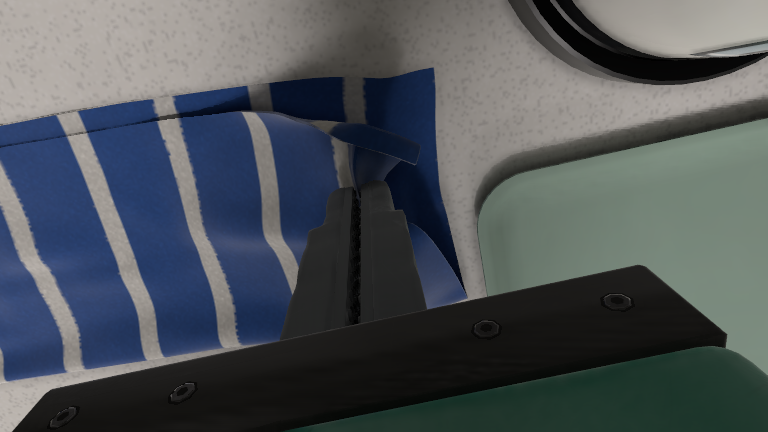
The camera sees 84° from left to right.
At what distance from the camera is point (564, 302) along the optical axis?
0.069 m

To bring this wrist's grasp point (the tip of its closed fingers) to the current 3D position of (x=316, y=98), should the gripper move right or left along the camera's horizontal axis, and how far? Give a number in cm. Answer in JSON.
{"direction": "left", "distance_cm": 2.6}

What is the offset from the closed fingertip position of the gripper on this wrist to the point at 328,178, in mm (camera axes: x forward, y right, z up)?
(11, -17, 15)

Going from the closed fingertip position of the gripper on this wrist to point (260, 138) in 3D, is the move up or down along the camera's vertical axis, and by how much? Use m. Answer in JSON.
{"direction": "up", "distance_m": 0.036}

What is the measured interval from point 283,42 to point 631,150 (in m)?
0.188

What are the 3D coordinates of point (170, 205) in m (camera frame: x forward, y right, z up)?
(0.236, -0.118, 0.006)

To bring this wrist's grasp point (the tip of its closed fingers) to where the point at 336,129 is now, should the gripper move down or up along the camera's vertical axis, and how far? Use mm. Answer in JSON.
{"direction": "up", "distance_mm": 32}

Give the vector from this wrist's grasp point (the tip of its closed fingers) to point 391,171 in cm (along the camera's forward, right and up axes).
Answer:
(5.1, 1.3, 2.2)

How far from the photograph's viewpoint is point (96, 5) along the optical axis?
205mm

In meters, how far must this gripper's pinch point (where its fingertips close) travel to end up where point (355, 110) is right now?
0.066

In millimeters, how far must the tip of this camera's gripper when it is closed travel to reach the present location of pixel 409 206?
61

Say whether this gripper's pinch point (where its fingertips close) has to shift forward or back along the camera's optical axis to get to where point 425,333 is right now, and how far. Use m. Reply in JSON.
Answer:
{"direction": "back", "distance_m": 0.116}

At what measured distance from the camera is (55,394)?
0.252 feet

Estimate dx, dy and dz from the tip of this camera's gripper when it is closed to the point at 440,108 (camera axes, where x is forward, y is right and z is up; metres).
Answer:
(0.041, 0.039, 0.055)

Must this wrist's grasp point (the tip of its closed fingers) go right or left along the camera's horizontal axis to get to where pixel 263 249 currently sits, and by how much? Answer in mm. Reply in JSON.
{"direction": "left", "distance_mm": 56}

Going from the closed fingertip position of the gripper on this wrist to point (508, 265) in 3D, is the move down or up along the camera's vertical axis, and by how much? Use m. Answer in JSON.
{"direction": "down", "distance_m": 0.032}

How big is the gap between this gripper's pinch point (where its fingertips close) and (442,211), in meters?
0.072

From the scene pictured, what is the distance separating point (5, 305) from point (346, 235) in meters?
0.247

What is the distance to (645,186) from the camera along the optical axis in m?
0.243

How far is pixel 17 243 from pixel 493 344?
28.3cm
